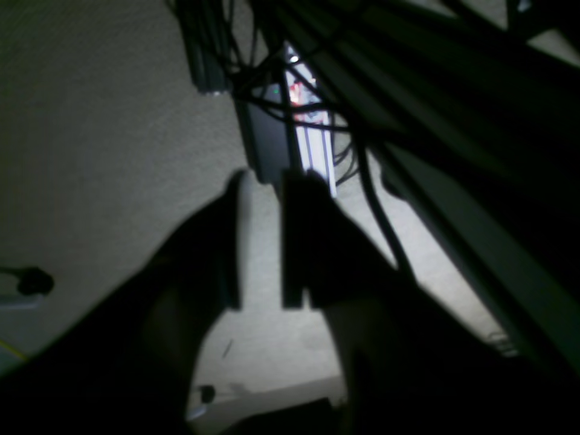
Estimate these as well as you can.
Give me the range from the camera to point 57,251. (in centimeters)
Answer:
77.7 centimeters
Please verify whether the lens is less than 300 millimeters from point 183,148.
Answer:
no
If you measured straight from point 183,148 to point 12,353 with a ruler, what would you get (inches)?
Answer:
37.8 inches
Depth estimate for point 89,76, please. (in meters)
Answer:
0.555 meters
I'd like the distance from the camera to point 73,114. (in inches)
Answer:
23.2 inches
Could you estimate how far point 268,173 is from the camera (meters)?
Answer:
0.663 meters
